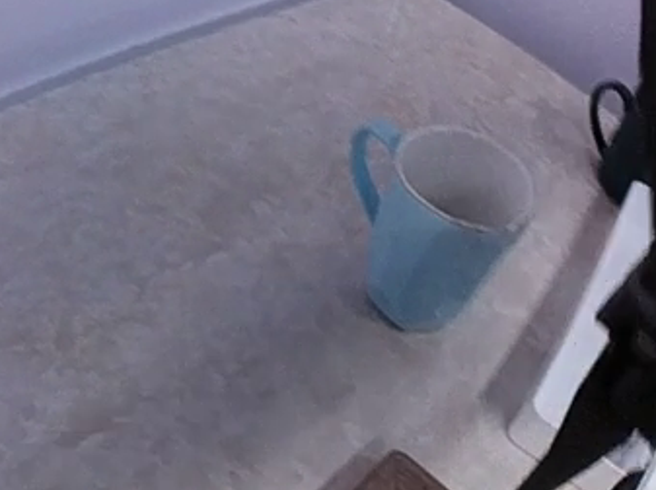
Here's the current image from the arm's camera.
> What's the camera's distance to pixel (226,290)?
42.8 cm.
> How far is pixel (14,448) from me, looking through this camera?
32.8 cm.
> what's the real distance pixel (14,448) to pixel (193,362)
11.4 cm.
